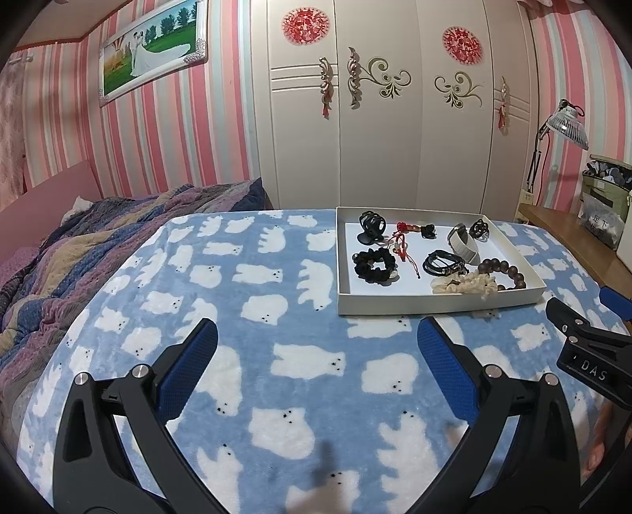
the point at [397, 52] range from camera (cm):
79
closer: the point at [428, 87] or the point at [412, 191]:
point at [428, 87]
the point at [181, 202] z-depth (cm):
125
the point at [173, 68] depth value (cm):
128
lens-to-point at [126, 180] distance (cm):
183
